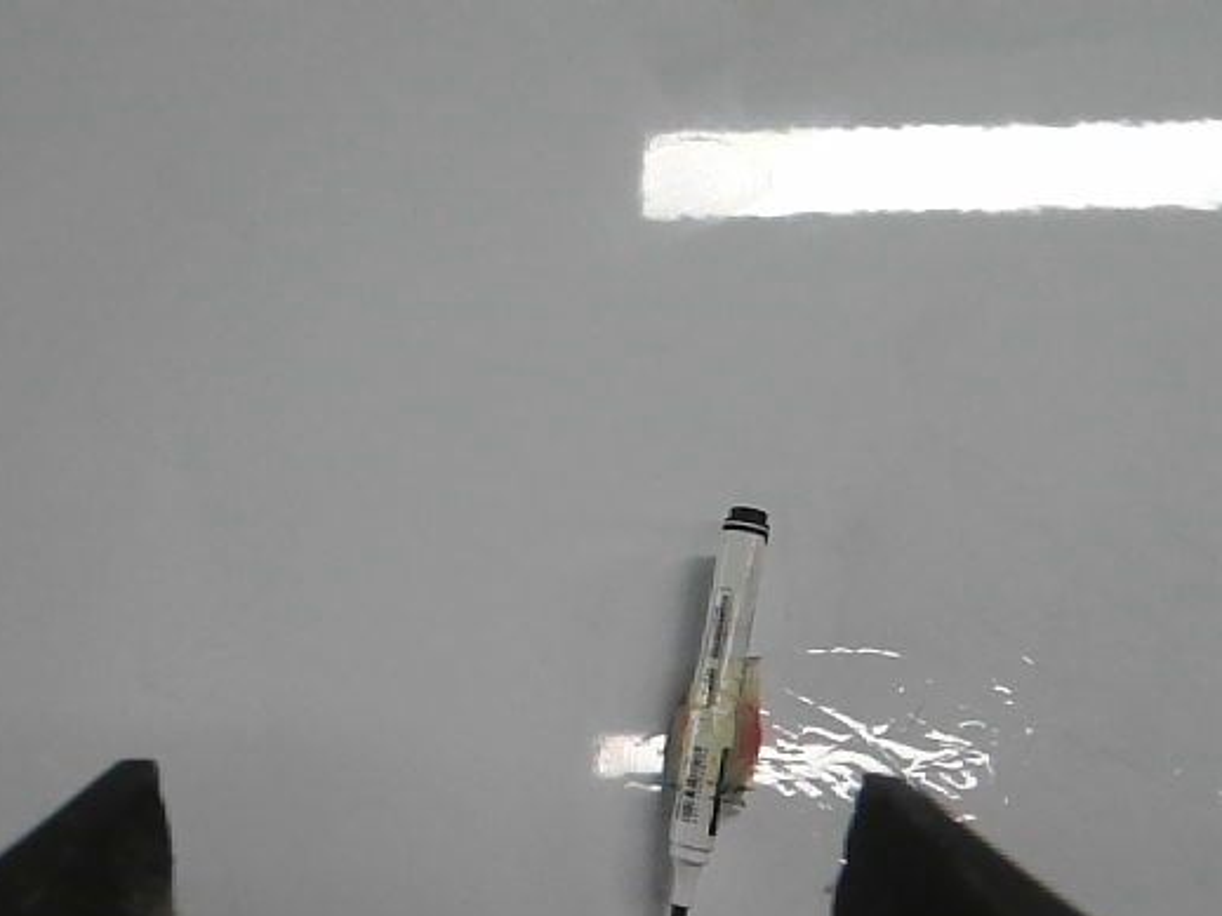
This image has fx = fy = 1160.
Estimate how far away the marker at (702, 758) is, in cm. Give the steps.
Actual size ≈ 13.4 cm
Edges: (671, 913), (753, 510)
Size in pixels = √((753 − 671)² + (913 − 510)²) = 411 px
Depth = focal length × actual size / size in pixels = 1160 × 13.4 / 411 = 37.8 cm
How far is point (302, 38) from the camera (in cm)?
46.7
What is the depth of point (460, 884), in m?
0.389
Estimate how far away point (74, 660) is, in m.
0.408
